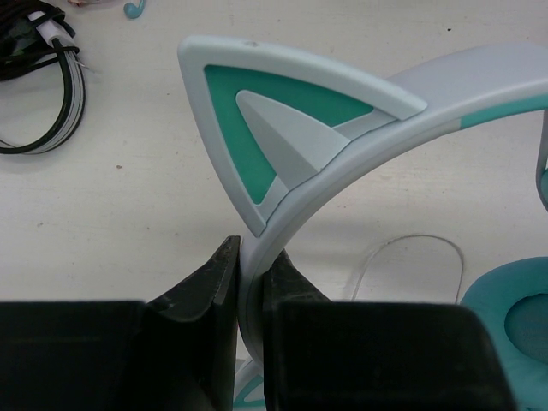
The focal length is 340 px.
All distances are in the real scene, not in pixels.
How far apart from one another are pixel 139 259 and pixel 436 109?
373 millimetres

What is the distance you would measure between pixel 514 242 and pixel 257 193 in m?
0.372

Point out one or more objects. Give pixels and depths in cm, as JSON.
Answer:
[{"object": "cat ear", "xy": [265, 128], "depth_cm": 7.8}]

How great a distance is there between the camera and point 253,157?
3.25 inches

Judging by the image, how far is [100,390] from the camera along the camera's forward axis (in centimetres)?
3.2

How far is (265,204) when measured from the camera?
0.296ft

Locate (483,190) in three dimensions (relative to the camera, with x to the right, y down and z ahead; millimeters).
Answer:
(229, -19, 354)

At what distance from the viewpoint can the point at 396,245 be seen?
0.360 meters

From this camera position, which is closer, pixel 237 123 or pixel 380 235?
pixel 237 123

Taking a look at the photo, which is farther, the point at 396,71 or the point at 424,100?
the point at 396,71

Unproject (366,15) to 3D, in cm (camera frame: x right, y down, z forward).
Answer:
(10.9, -21.4, 37.0)

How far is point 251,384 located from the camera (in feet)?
0.510

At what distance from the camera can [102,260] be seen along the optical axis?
1.278ft

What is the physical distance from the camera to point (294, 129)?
0.077m

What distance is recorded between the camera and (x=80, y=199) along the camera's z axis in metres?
0.394

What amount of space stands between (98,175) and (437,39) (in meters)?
0.411

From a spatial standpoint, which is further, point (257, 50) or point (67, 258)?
point (67, 258)

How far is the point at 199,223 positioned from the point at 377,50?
275 millimetres
